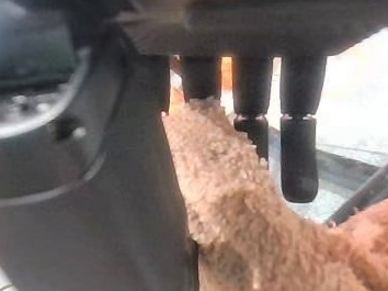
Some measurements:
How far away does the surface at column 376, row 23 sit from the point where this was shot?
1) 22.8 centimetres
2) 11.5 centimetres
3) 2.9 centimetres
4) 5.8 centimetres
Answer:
4
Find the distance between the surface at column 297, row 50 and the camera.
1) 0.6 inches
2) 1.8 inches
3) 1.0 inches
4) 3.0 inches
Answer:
4
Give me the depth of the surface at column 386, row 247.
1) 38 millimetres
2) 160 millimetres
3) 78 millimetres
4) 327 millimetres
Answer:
3
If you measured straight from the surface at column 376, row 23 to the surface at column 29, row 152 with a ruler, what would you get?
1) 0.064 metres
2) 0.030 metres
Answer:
1
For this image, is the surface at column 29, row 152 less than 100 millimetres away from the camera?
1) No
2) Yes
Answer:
2
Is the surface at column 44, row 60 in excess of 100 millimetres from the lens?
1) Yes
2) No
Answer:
2
